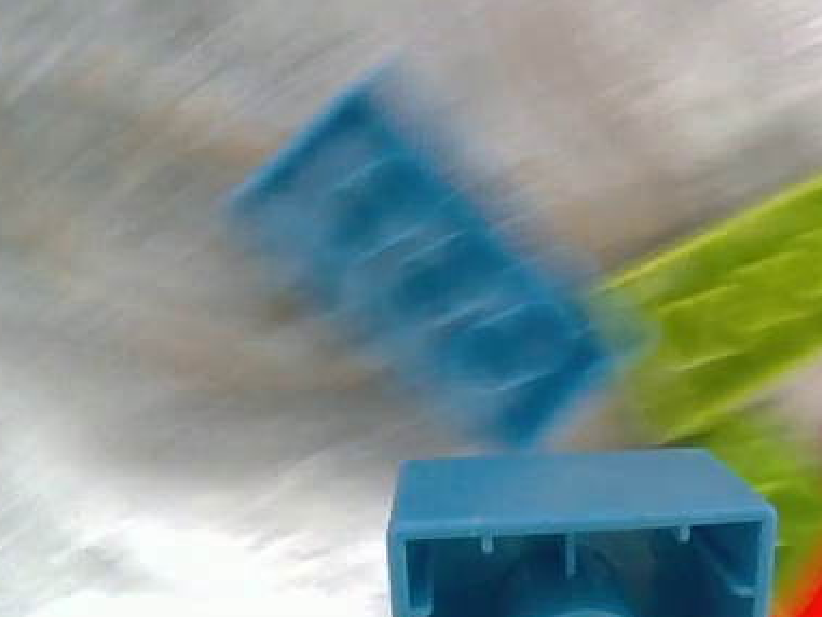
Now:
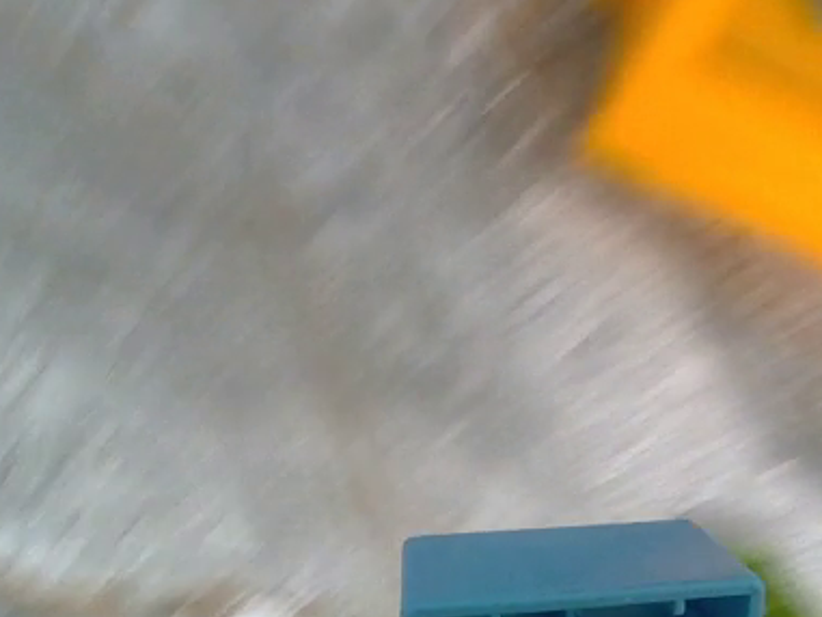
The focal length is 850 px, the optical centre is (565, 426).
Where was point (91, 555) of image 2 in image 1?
[264, 100]
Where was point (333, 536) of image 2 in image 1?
[519, 92]
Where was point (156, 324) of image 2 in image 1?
out of view
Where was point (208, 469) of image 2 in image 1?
[377, 6]
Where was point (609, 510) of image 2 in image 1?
[815, 82]
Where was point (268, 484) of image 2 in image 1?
[444, 27]
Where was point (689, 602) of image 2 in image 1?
on the gripper
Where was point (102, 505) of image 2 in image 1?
[269, 42]
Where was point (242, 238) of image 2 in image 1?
out of view
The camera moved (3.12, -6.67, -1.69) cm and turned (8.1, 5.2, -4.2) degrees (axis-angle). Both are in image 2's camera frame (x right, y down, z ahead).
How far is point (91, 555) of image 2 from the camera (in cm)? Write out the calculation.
Same point in image 1: (264, 100)
Lens distortion: small
With the camera's turn undone = (264, 100) rotated by (-8.1, -5.2, 4.2) degrees = (211, 199)
Parallax in y = 199 - 555 = -356 px
Pixels from centre = 199 - 426 = -227 px
Depth = (focal length * move down - pixels from centre * move ahead) / parallax = (850 * (-6.67) - (-227) * (-1.69)) / (-356) = (-5669.5 - 383.63) / (-356) = -6053.13 / (-356) = 17.0 cm
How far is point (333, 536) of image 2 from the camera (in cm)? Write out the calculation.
Same point in image 1: (519, 92)
Lens distortion: small
With the camera's turn undone = (519, 92) rotated by (-8.1, -5.2, 4.2) degrees = (464, 217)
Parallax in y = 217 - 536 = -319 px
Pixels from centre = 217 - 426 = -209 px
Depth = (focal length * move down - pixels from centre * move ahead) / parallax = (850 * (-6.67) - (-209) * (-1.69)) / (-319) = (-5669.5 - 353.21) / (-319) = -6022.71 / (-319) = 18.9 cm
